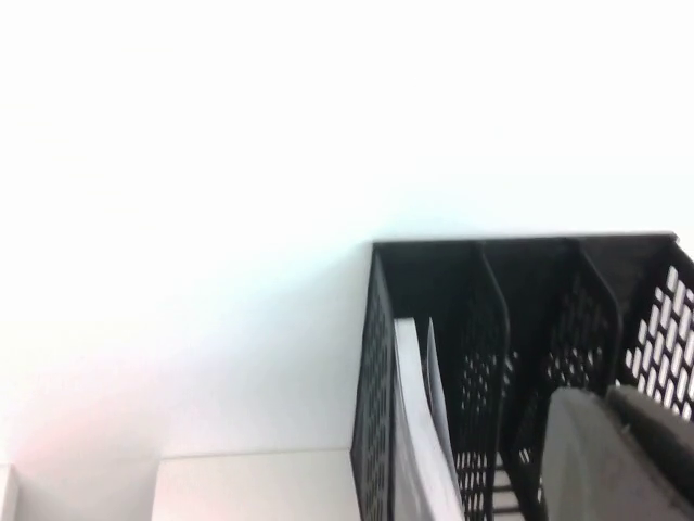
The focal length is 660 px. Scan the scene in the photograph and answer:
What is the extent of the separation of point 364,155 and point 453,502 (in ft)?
0.846

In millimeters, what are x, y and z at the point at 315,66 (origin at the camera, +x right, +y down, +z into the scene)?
(-19, -143, 454)

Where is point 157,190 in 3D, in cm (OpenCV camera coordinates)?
(-14.0, -6.4, 49.9)

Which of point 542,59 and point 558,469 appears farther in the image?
point 542,59

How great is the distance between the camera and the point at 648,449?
9.1 cm

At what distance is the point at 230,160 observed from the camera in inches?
19.32

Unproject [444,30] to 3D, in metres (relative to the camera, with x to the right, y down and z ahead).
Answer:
(0.068, -0.166, 0.449)

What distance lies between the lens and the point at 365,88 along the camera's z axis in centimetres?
46.7

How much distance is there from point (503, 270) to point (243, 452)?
0.331 m

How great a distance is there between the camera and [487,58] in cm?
46.3

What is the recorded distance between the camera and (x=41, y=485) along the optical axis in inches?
26.12

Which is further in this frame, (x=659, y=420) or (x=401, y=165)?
(x=401, y=165)

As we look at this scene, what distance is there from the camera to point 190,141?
0.479 meters

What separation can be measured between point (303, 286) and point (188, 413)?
0.603 feet

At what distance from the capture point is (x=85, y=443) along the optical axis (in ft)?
2.105

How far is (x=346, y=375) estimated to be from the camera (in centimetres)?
64.1

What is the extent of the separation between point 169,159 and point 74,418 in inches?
11.31

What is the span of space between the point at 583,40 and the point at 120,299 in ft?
1.343

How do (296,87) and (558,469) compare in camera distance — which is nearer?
(558,469)

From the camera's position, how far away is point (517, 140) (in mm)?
507

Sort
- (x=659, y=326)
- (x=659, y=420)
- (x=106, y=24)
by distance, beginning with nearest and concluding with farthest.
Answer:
(x=659, y=420) → (x=106, y=24) → (x=659, y=326)

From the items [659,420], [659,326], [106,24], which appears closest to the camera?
[659,420]

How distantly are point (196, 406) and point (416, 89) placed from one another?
1.193 ft
